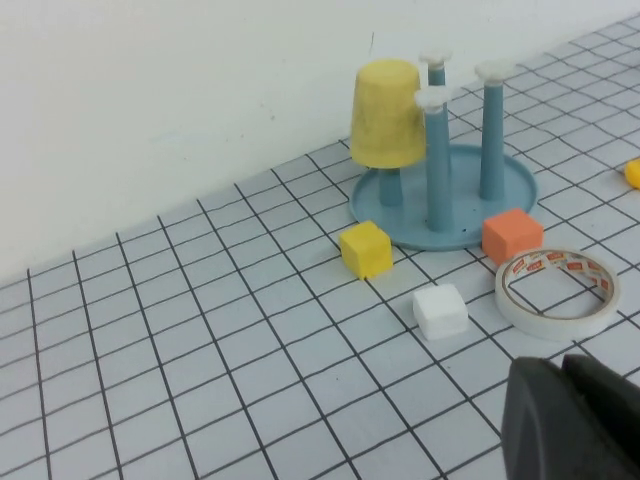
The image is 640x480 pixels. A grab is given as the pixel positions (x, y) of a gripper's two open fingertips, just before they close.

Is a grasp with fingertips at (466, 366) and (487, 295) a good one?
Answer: No

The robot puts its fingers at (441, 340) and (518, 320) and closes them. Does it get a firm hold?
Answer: No

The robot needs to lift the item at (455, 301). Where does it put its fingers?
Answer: [[406, 329], [473, 310]]

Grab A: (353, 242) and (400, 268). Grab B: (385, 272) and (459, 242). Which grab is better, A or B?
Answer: A

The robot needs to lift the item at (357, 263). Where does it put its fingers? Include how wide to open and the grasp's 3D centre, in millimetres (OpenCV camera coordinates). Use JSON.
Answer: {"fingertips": [[330, 275], [403, 244]], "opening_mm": 77, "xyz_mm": [42, 13, 562]}

